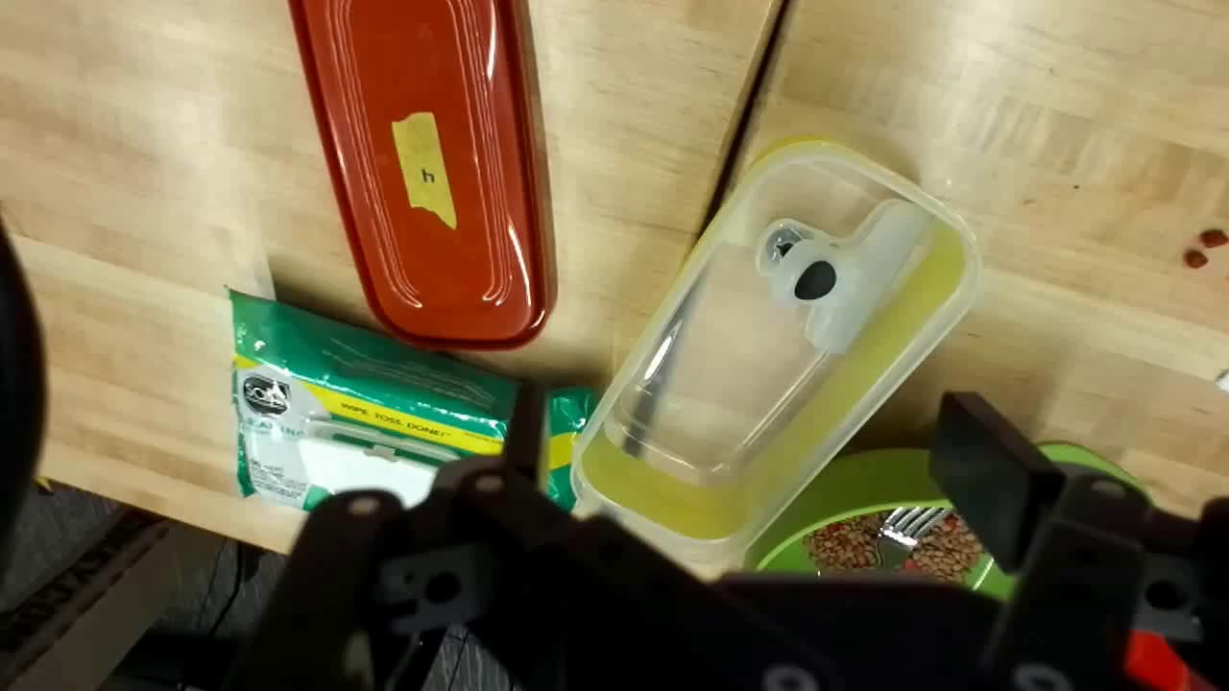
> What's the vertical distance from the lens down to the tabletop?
~0.37 metres
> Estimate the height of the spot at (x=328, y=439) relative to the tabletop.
~0.05 metres
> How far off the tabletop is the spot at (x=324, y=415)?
~0.05 metres
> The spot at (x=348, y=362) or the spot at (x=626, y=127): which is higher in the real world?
the spot at (x=348, y=362)
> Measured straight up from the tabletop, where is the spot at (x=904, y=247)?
~0.02 metres
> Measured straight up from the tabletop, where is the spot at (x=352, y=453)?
~0.06 metres
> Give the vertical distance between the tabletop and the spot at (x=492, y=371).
~0.00 metres
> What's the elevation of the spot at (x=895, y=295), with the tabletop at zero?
~0.02 metres
